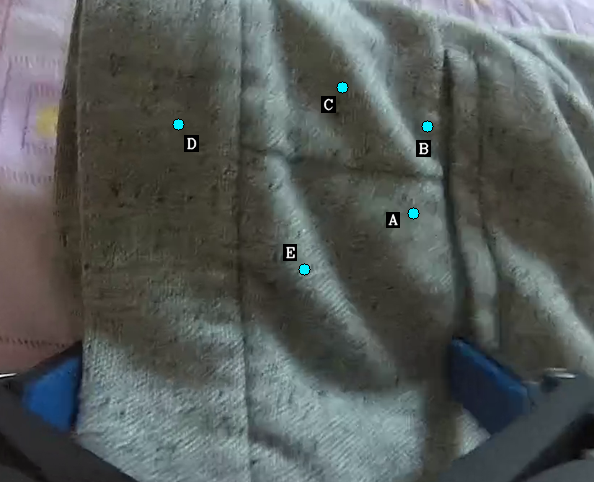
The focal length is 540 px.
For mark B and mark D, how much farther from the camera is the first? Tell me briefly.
2.6 cm behind.
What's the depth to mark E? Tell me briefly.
Approximately 12.7 cm.
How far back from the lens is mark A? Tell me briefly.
Estimated at 13.8 cm.
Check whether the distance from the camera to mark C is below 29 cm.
yes
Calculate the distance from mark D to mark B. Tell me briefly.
Best guess: 6.7 cm.
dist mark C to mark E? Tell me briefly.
roughly 4.6 cm
